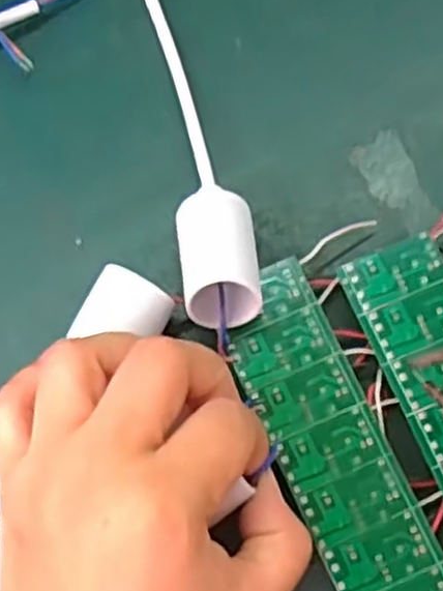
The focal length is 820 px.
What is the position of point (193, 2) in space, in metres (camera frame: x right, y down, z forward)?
(-0.012, -0.123, 0.362)

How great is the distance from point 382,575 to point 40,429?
12.4cm

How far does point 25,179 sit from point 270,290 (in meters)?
0.11

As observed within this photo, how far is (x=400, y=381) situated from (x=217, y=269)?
77 millimetres

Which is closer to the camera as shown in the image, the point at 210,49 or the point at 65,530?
the point at 65,530

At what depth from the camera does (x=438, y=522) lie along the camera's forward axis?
27.7cm

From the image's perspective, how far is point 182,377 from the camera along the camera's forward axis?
24.6 cm

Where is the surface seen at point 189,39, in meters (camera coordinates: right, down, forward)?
(-0.013, -0.106, 0.354)

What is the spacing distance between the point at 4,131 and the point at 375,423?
0.19 meters

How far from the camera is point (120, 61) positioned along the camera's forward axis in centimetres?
35.1

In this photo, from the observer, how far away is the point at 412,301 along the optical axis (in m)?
0.30

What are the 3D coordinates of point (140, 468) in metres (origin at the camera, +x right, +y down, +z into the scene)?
(-0.023, 0.048, 0.224)

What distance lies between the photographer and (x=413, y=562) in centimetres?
26.9

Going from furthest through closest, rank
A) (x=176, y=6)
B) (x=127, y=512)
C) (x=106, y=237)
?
(x=176, y=6)
(x=106, y=237)
(x=127, y=512)

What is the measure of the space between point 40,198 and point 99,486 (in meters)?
0.14

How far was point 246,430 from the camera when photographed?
24.1 centimetres

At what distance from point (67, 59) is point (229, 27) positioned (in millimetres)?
69

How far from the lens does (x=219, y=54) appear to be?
0.35m

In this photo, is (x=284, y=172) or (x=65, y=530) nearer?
(x=65, y=530)

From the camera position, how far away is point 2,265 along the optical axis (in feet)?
1.06

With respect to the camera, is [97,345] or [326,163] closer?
[97,345]

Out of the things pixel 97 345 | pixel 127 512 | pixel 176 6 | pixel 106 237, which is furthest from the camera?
pixel 176 6

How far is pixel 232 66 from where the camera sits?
1.153ft
